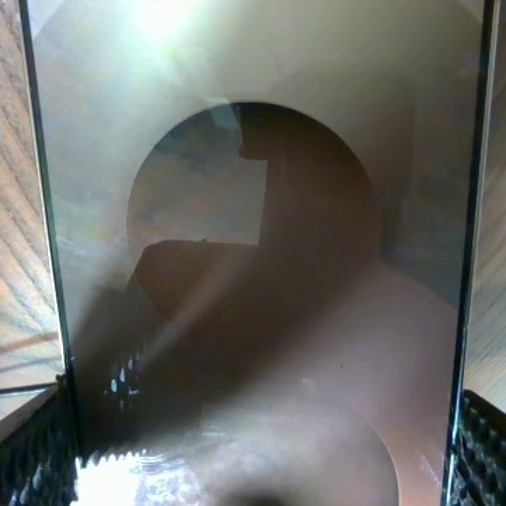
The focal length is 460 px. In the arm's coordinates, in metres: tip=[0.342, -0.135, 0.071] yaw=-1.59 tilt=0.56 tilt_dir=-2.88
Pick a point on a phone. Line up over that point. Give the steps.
Phone: pixel (260, 127)
Spot straight below the gripper: (267, 415)
Offset right in the picture: about 0.005 m
Offset up in the picture: about 0.042 m
Picture right, in the arm's axes = (cos(yaw), sin(yaw)) = (cos(-1.59), sin(-1.59)) = (-0.019, -1.000)
Picture up, in the arm's axes = (-sin(yaw), cos(yaw)) = (1.000, -0.019)
Move = offset right * picture right + offset up * picture up = 0.005 * (-0.019, -1.000) + 0.042 * (1.000, -0.019) = (0.042, -0.006) m
Target = tip + move = (0.342, -0.135) + (0.042, -0.006) = (0.384, -0.141) m
Distance to move = sqrt(0.042^2 + (-0.006)^2) = 0.042 m
Lined up already (within 0.02 m)? 0.042 >= 0.02, so no
